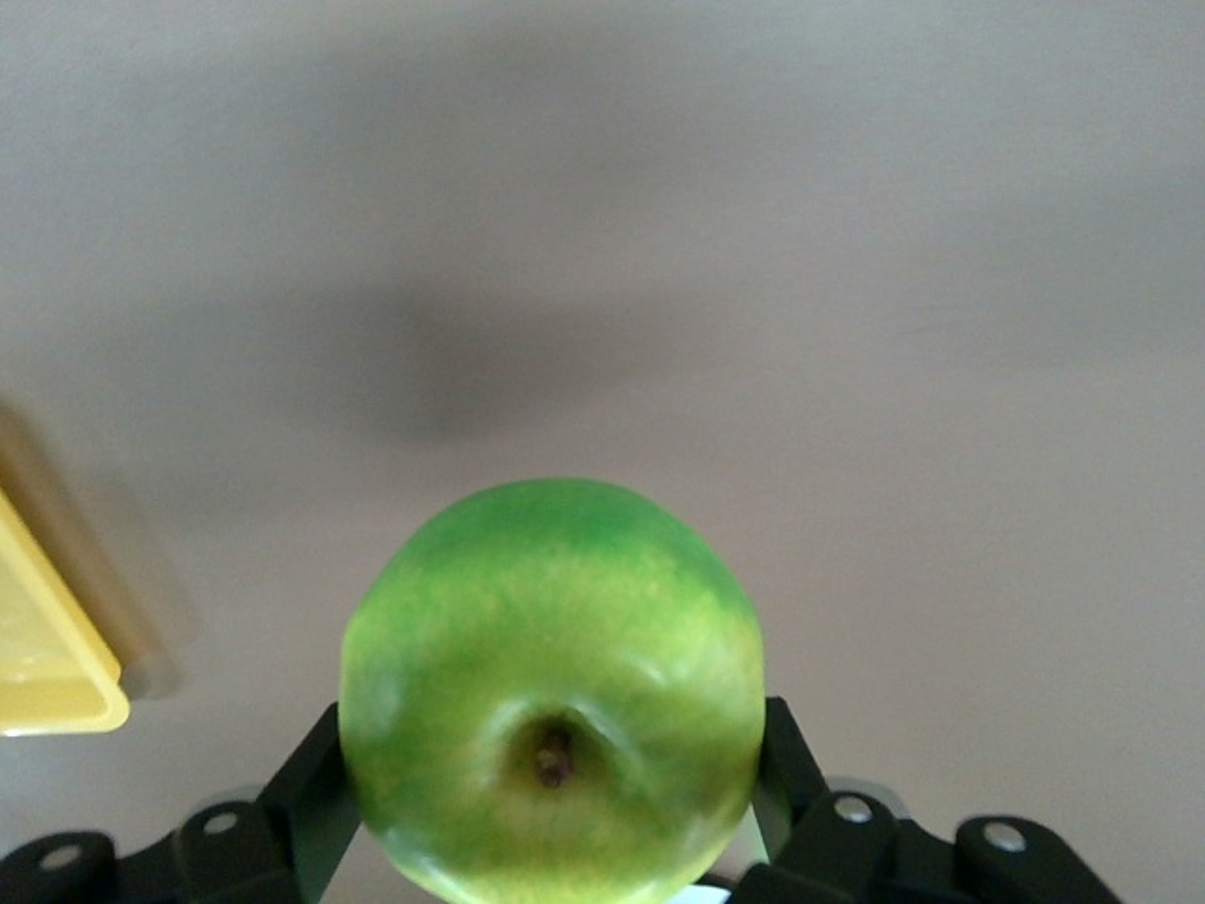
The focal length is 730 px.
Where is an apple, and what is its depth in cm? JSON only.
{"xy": [554, 686], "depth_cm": 11.7}
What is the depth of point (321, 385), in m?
0.38
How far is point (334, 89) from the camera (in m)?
0.30
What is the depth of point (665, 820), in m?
0.12
